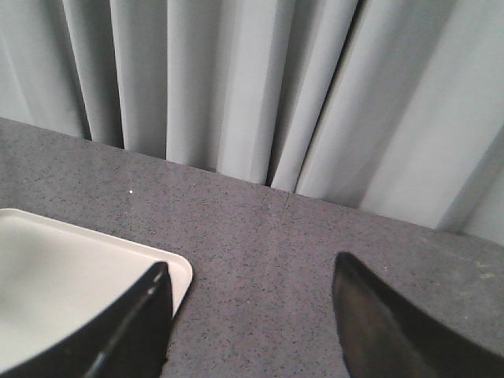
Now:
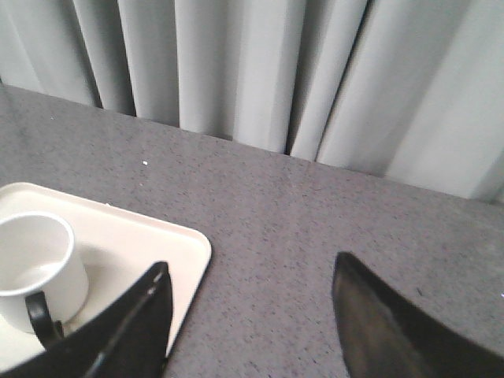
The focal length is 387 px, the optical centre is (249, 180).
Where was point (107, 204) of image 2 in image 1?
[92, 229]
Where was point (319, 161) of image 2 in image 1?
[298, 192]
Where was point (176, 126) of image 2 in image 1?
[163, 158]
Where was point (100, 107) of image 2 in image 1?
[89, 139]
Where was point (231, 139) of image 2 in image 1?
[215, 171]
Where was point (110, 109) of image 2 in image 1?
[99, 141]
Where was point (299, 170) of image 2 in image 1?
[279, 200]
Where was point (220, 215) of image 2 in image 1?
[202, 241]
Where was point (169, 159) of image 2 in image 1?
[154, 188]
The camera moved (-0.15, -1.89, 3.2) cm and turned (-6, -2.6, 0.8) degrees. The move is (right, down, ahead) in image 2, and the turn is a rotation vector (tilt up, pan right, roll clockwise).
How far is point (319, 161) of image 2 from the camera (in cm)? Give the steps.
Match in image 1: (298, 192)
Lens distortion: small
With the camera's turn undone = (298, 192) rotated by (6, 2.6, -0.8) degrees = (316, 151)
Parallax in y = 151 - 161 = -10 px
Pixels from centre = 151 - 180 = -29 px
Depth = (focal length * move down - pixels from centre * move ahead) / parallax = (387 * (-1.89) - (-29) * 3.2) / (-10) = (-731.43 - (-92.8)) / (-10) = -638.63 / (-10) = 63.9 cm
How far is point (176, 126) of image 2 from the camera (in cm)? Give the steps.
Match in image 1: (163, 158)
Lens distortion: small
With the camera's turn undone = (163, 158) rotated by (6, 2.6, -0.8) degrees = (180, 118)
Parallax in y = 118 - 126 = -8 px, too small to triangulate
Depth by eye ~ 70.4 cm
